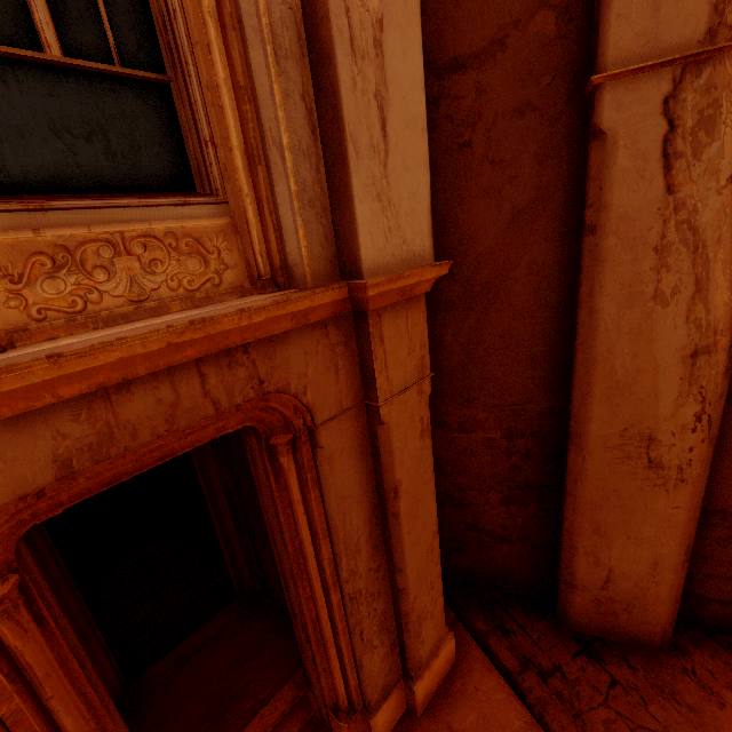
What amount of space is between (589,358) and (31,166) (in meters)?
4.07

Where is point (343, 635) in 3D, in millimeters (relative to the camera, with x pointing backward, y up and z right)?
(-3270, -2406, -199)

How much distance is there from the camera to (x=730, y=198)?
2.66 meters

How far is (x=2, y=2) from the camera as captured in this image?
60.4 inches

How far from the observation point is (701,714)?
3.67 metres

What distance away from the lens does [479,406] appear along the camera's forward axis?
14.0ft

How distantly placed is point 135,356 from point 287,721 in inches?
179

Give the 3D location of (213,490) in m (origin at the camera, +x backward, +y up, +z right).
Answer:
(-4.60, -1.56, -1.92)

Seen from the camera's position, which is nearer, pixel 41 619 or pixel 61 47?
pixel 61 47

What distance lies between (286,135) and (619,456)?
3.97m

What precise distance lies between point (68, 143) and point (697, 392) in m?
4.70

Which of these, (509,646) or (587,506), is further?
(509,646)

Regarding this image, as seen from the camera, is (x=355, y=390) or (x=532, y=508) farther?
(x=532, y=508)

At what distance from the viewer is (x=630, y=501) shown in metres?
3.71

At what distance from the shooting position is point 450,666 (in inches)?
170

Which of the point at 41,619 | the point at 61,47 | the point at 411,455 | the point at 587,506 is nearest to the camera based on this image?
the point at 61,47

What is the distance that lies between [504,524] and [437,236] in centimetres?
367

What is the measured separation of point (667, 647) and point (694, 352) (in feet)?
11.9

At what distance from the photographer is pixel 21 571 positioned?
5.72ft

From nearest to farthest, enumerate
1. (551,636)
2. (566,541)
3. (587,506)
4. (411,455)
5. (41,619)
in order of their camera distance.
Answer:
(41,619), (411,455), (587,506), (566,541), (551,636)

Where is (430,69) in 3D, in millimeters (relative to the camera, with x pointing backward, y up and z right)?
(-3277, 2658, 579)

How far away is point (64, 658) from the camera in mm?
1918

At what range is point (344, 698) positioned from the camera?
11.5 feet
